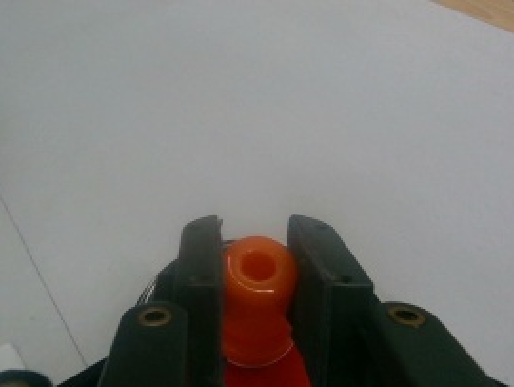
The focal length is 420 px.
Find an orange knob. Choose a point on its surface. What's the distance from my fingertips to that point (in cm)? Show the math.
Where the fingertips would meet: at (250, 252), depth ~ 11.2 cm
Orange knob: at (259, 262), depth ~ 9.6 cm
Forward = object depth - fingertip depth = 9.6 - 11.2 = -1.6 cm
Right of the fingertips ~ 0.1 cm
Down from the fingertips ~ 0.1 cm
Total distance = sqrt(forward**2 + right**2 + down**2) = sqrt((-1.6)**2 + 0.1**2 + 0.1**2) = 1.6 cm
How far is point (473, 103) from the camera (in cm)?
20.6
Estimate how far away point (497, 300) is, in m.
0.136
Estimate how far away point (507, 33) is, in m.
0.252
